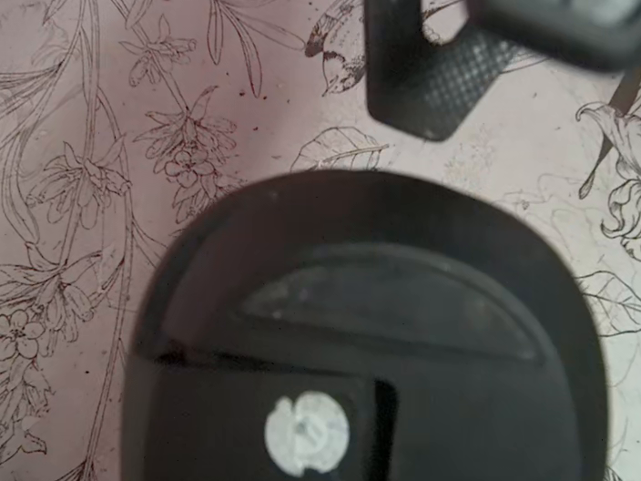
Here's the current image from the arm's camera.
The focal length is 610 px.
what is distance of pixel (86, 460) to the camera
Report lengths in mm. 230 mm
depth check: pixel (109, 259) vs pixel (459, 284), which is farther pixel (109, 259)
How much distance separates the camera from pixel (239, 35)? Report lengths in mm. 333 mm
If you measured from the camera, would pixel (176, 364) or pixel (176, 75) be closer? pixel (176, 364)
